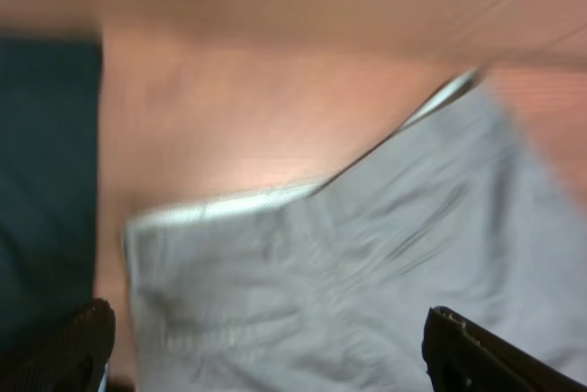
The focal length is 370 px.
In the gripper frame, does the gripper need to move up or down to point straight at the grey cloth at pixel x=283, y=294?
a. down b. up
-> a
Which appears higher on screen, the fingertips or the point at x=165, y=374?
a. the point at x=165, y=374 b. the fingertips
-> b
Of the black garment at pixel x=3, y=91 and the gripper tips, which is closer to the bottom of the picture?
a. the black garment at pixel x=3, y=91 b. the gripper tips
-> b
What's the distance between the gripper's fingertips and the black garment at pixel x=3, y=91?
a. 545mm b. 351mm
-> b
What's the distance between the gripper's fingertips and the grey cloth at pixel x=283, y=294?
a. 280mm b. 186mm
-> a
